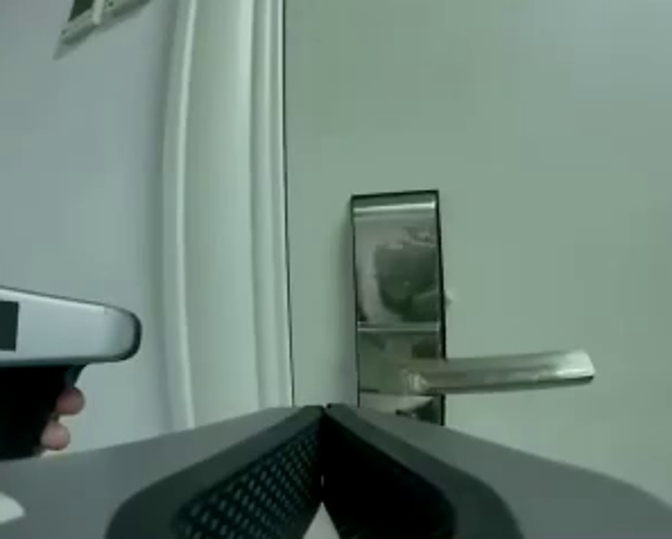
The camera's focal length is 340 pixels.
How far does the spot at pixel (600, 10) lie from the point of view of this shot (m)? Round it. 0.20
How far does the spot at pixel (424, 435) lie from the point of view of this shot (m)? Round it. 0.09
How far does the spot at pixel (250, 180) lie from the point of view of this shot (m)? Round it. 0.29
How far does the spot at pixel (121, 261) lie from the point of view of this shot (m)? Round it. 0.34
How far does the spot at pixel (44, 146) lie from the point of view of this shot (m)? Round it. 0.39
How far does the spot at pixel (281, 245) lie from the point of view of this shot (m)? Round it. 0.29
